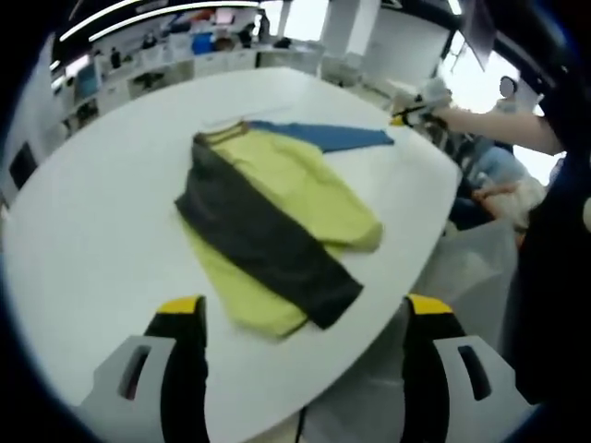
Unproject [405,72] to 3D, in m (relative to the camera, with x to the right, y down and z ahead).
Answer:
(2.380, -3.309, 3.149)

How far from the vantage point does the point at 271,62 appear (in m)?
2.102

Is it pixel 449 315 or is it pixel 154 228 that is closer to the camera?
pixel 449 315

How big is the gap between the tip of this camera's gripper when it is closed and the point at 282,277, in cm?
11.5

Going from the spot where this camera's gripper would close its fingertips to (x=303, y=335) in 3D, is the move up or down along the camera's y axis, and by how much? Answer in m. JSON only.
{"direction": "down", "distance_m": 0.093}

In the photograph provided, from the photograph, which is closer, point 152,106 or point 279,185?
point 279,185

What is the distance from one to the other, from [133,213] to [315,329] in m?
0.344

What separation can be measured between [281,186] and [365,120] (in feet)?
1.597

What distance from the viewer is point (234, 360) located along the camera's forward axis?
17.0cm

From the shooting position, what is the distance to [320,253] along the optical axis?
269mm

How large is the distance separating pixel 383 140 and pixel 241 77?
2.456ft

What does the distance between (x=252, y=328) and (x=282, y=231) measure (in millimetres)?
138

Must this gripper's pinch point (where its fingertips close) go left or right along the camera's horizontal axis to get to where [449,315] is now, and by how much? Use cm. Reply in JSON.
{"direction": "right", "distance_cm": 7.8}

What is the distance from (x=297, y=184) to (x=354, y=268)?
169mm

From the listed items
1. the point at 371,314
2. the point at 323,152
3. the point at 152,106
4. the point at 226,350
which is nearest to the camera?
the point at 226,350

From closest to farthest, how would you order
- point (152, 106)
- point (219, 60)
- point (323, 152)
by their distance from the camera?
point (323, 152), point (152, 106), point (219, 60)

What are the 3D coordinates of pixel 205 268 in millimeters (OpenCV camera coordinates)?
(-127, 68, 229)

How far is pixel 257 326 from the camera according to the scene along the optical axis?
0.616 ft

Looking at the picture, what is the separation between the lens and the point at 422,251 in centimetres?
31.3

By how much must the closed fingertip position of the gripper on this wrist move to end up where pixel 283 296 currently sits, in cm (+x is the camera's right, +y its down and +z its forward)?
(-2.1, 4.5, 9.3)

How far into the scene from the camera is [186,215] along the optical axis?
254mm

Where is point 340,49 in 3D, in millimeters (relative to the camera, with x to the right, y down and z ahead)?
(791, -3496, 2959)

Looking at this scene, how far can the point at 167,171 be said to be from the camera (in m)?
0.319

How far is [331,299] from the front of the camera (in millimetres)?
227

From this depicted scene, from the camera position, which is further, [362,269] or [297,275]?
[362,269]

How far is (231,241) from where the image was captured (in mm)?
252

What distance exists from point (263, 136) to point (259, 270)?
31.5 centimetres
